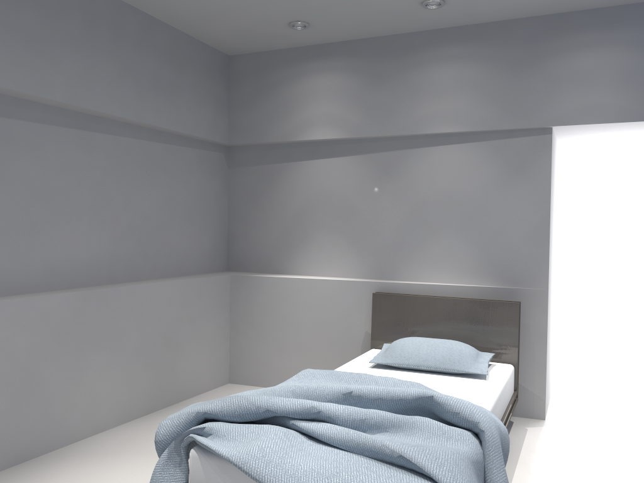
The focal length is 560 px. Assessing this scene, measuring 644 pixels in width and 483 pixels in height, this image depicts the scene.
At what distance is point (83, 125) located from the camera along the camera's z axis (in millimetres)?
3504

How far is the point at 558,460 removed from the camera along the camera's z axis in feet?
10.4

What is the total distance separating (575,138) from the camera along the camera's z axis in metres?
4.23

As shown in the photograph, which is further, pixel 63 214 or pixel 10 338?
pixel 63 214

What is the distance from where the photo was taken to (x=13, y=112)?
3074mm

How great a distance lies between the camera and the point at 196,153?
14.8ft

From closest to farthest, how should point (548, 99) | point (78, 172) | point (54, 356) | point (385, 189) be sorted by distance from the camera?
1. point (54, 356)
2. point (78, 172)
3. point (548, 99)
4. point (385, 189)

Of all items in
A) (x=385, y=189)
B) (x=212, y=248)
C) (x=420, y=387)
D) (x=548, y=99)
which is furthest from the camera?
(x=212, y=248)

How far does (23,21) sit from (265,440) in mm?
2517

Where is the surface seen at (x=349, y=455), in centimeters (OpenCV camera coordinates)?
(10, 80, 209)

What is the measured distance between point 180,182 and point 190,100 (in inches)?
24.8

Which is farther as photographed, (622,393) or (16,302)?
(622,393)

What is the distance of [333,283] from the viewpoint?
14.1 feet

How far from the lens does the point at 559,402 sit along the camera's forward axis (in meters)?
4.22

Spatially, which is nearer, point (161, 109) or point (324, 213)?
point (161, 109)

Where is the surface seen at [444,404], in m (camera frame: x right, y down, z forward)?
(0.51, 0.68, 2.34)

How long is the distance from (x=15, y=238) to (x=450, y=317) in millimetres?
2760

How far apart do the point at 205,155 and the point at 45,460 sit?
8.30 feet

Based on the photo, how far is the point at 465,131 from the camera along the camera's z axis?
3.99 m

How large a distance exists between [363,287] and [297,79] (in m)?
1.75

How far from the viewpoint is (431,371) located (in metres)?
3.42

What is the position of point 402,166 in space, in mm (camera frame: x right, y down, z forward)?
(613, -565, 4228)

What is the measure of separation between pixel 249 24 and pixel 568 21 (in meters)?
2.18
